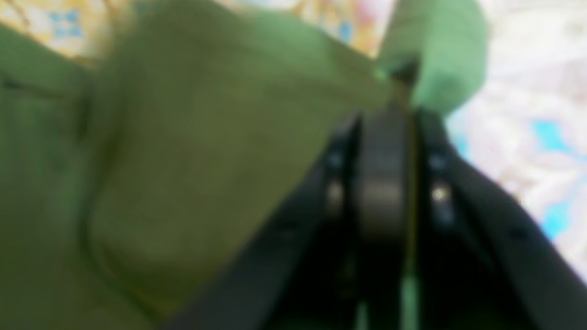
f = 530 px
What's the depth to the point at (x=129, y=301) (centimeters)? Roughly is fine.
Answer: Roughly 20 centimeters
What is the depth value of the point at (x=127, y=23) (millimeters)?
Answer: Roughly 197 millimeters
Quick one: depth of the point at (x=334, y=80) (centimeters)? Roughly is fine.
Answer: Roughly 18 centimeters
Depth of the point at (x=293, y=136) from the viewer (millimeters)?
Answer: Roughly 180 millimeters
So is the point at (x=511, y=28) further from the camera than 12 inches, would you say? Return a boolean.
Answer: False
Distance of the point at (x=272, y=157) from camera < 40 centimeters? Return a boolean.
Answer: True
